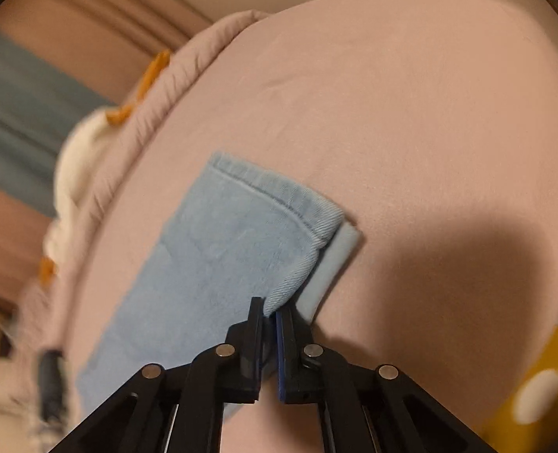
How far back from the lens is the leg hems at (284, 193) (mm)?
138 mm
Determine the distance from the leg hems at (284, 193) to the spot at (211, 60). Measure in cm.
51.2 cm
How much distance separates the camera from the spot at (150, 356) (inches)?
6.5 in
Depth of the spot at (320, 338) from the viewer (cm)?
10.4 cm
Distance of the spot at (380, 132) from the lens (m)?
0.129 m
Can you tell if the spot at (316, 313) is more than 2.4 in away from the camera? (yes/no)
Yes
